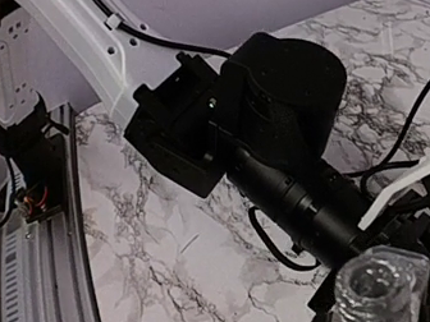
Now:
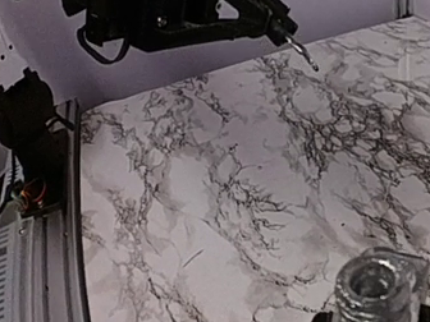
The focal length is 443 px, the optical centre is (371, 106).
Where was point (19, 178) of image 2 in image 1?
[21, 185]
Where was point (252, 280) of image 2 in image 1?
[246, 259]
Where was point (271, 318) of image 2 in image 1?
[266, 293]
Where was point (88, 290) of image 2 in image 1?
[95, 284]
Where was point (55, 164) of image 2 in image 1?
[54, 168]
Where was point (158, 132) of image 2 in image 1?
hidden
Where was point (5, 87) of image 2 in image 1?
moved
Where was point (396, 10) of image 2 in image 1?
out of view
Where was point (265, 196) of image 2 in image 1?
hidden
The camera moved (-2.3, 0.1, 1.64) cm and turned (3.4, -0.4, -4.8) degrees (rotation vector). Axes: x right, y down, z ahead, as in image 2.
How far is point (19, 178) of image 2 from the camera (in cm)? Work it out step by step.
Same point in image 1: (21, 185)
Lens distortion: too large to triangulate
Estimated depth ≈ 50.1 cm
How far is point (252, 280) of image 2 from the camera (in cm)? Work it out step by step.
Same point in image 1: (246, 259)
Lens distortion: too large to triangulate
Estimated depth ≈ 38.3 cm
